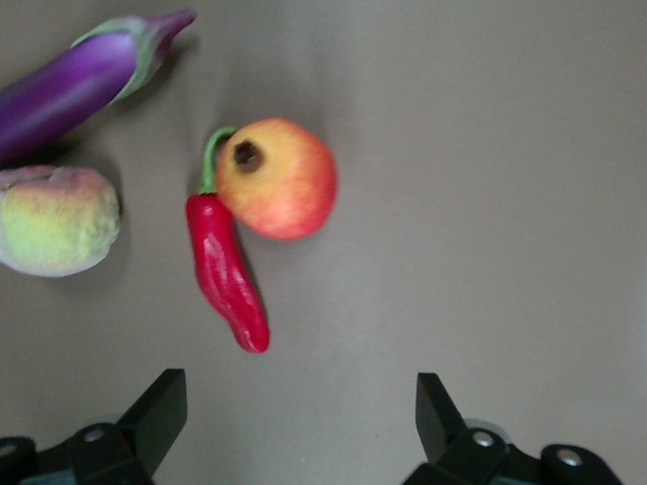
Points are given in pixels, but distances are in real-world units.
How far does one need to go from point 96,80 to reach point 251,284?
16.4 cm

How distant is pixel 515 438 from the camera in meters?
0.38

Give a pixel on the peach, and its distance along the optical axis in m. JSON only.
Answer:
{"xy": [56, 219], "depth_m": 0.229}

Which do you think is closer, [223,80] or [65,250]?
[65,250]

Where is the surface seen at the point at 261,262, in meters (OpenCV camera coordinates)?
(-0.052, 0.012, 0.310)

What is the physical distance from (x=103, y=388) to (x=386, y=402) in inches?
9.69

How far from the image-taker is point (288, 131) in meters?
0.23

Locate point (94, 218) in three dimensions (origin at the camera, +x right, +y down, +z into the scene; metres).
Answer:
(-0.146, -0.018, 0.245)

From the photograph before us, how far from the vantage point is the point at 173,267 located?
0.30m

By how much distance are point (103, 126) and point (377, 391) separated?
30.6 centimetres

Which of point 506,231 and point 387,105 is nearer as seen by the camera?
point 387,105

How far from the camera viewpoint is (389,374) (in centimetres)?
34.9

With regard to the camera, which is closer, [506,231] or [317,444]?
[506,231]

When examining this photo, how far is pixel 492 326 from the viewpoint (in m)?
0.34

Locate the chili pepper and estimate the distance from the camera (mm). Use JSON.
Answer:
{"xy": [227, 274], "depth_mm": 276}

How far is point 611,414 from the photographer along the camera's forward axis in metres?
0.38

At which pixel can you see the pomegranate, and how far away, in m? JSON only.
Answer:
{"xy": [275, 177], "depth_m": 0.223}

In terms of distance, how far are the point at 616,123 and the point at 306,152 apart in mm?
250

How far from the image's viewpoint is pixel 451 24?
271mm

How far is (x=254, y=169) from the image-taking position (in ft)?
0.73

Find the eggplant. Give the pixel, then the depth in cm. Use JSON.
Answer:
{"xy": [82, 86], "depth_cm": 23.5}
